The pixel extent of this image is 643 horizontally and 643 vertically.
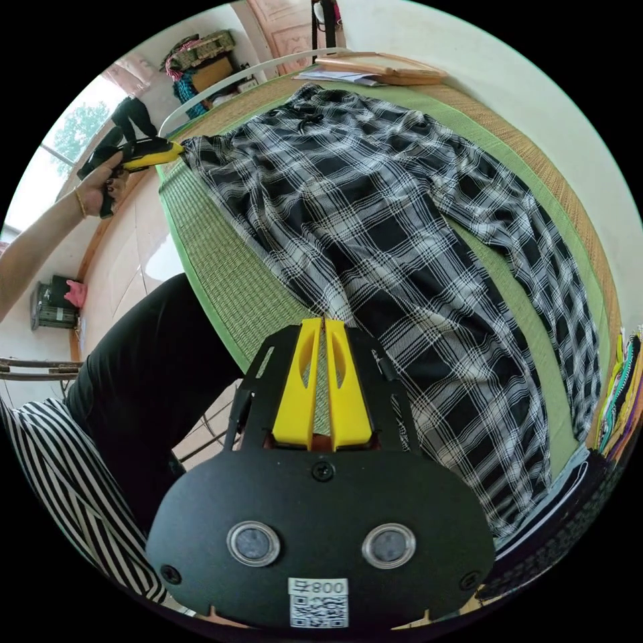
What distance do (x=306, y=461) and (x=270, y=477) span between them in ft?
0.04

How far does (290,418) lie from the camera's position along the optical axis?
0.06 metres

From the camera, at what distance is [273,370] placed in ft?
0.27

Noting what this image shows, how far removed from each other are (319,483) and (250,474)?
20 millimetres

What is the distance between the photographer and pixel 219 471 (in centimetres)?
4.0

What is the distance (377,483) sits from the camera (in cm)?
4.1

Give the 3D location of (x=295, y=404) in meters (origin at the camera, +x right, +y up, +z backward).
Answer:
(-0.011, -0.030, -0.069)

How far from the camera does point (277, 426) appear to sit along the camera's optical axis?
0.06 meters

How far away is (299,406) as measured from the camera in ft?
0.22

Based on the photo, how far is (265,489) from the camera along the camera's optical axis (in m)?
0.04

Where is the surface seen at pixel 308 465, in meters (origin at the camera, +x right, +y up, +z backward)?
(-0.005, -0.039, -0.045)

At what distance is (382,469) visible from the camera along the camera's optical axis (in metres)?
0.04

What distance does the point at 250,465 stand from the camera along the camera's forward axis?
1.72 inches

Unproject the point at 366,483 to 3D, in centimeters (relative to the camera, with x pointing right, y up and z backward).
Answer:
(1.2, -4.3, -4.1)
